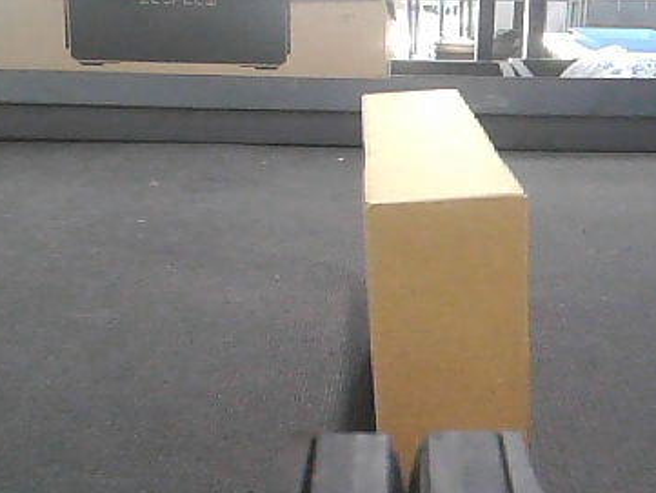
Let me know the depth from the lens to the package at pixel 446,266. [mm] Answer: 299 mm
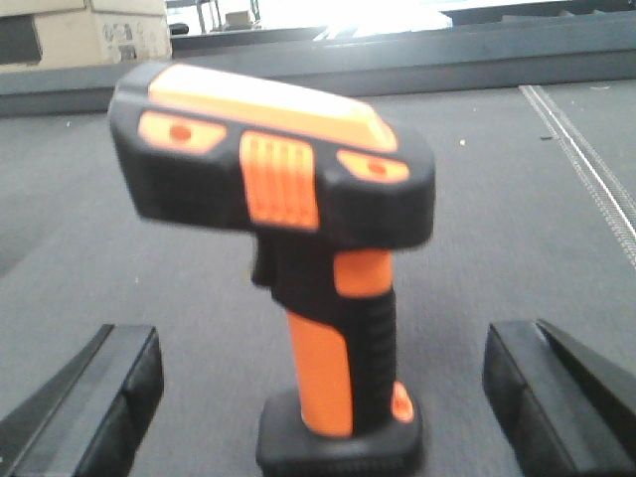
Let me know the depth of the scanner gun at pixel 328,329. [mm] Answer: 194 mm
